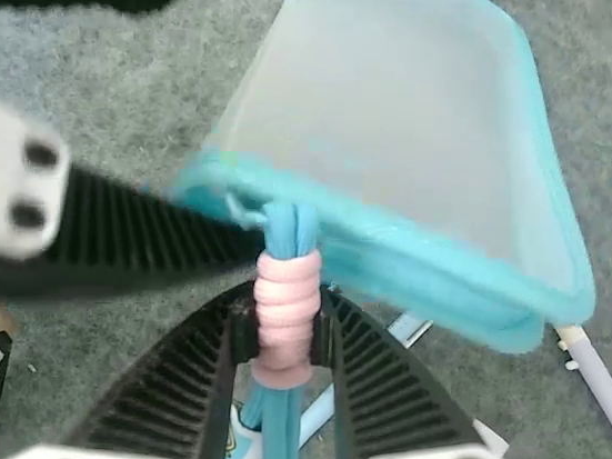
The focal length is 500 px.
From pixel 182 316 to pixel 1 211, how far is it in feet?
0.62

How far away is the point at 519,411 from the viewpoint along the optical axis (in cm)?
26.4

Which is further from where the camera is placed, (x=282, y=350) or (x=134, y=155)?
(x=134, y=155)

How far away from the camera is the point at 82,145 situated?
0.26m

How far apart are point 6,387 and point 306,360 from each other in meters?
0.20

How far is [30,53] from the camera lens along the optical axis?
26.7 centimetres

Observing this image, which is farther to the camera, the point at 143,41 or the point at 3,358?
the point at 143,41

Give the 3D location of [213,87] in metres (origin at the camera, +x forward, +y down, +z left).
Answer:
(0.271, -0.077, 0.050)

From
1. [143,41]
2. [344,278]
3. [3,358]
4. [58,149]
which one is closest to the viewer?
[58,149]

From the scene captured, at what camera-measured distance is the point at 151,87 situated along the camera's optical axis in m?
0.27

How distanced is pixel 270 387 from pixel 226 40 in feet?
0.69

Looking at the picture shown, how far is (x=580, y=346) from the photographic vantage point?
260 mm

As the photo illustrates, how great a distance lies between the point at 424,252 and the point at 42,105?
22.3 centimetres

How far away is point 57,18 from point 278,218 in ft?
0.76

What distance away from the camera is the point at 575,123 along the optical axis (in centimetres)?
28.3

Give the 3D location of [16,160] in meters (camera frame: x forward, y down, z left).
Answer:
(0.077, -0.010, 0.044)

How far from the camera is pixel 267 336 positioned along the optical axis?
0.389ft

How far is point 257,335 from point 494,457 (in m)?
0.06

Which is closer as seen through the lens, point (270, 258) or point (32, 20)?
point (270, 258)

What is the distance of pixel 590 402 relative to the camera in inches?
10.48

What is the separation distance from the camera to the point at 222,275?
0.11 metres

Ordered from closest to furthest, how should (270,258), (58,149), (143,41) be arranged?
(58,149), (270,258), (143,41)

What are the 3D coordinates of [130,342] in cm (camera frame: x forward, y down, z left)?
(25.5, 5.7, 8.8)
